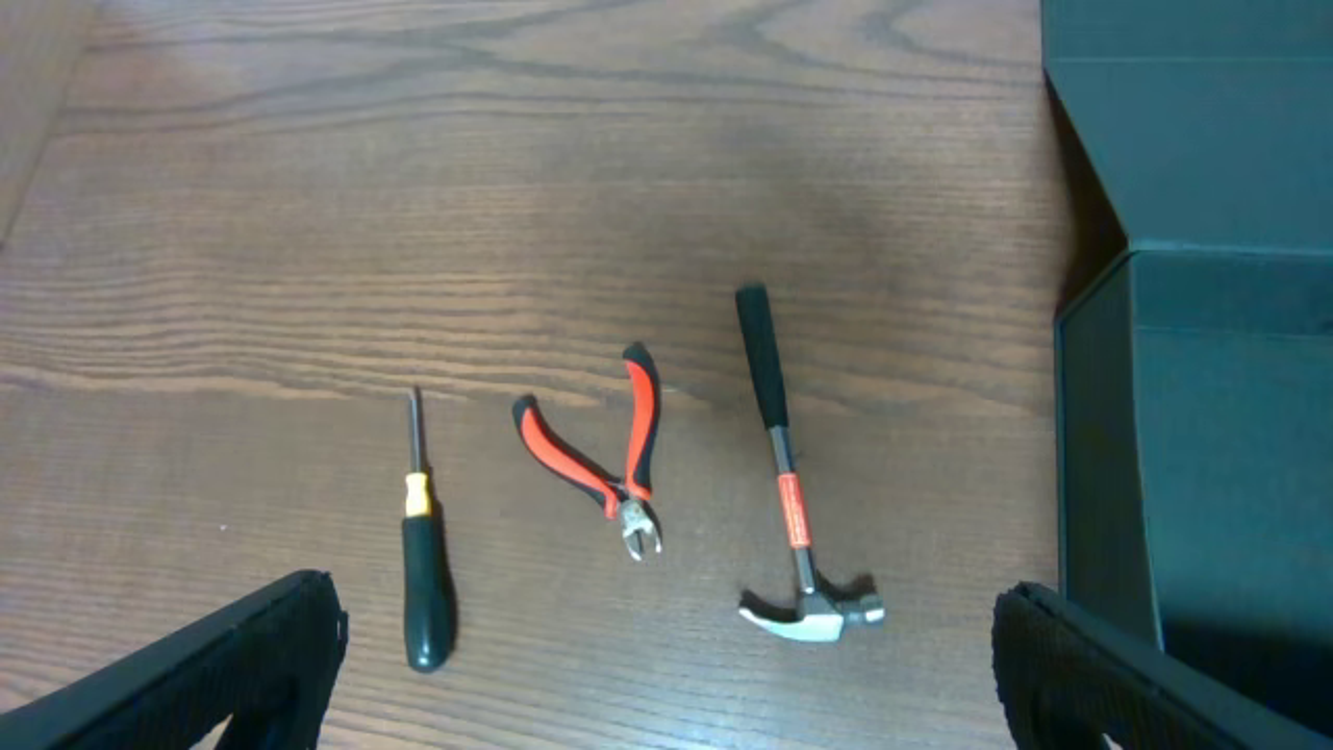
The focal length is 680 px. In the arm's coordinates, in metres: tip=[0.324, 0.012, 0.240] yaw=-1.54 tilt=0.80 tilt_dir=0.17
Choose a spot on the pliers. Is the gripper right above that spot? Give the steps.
Pliers: pixel (617, 492)
Where the gripper would land: (739, 611)
Offset right in the picture ≈ -0.061 m
Offset up in the picture ≈ 0.058 m
Picture right, in the arm's axes = (cos(yaw), sin(yaw)) = (cos(-1.54), sin(-1.54)) = (0.031, -1.000)
Picture up, in the arm's axes = (-sin(yaw), cos(yaw)) = (1.000, 0.031)
Move = offset right × picture right + offset up × picture up = -0.061 × (0.031, -1.000) + 0.058 × (1.000, 0.031) = (0.056, 0.063) m
New position = tip + move = (0.324, 0.012) + (0.056, 0.063) = (0.380, 0.075) m
Distance to move = √(0.056² + 0.063²) = 0.084 m
Lined up (within 0.02 m)? 0.084 ≥ 0.02, so no
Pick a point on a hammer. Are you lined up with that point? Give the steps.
Hammer: pixel (830, 611)
Where the gripper would land: (739, 611)
Offset right in the picture ≈ 0.042 m
Offset up in the picture ≈ 0.001 m
Picture right, in the arm's axes = (cos(yaw), sin(yaw)) = (cos(-1.54), sin(-1.54)) = (0.031, -1.000)
Picture up, in the arm's axes = (-sin(yaw), cos(yaw)) = (1.000, 0.031)
Move = offset right × picture right + offset up × picture up = 0.042 × (0.031, -1.000) + 0.001 × (1.000, 0.031) = (0.002, -0.042) m
New position = tip + move = (0.324, 0.012) + (0.002, -0.042) = (0.326, -0.030) m
Distance to move = √(0.002² + (-0.042)²) = 0.042 m
Lined up (within 0.02 m)? 0.042 ≥ 0.02, so no
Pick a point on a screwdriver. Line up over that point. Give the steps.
Screwdriver: pixel (428, 617)
Where the gripper would land: (739, 611)
Offset right in the picture ≈ -0.155 m
Offset up in the picture ≈ -0.004 m
Picture right, in the arm's axes = (cos(yaw), sin(yaw)) = (cos(-1.54), sin(-1.54)) = (0.031, -1.000)
Picture up, in the arm's axes = (-sin(yaw), cos(yaw)) = (1.000, 0.031)
Move = offset right × picture right + offset up × picture up = -0.155 × (0.031, -1.000) + (-0.004) × (1.000, 0.031) = (-0.009, 0.155) m
New position = tip + move = (0.324, 0.012) + (-0.009, 0.155) = (0.315, 0.167) m
Distance to move = √((-0.009)² + 0.155²) = 0.155 m
Lined up to begin with (within 0.02 m)? 0.155 ≥ 0.02, so no
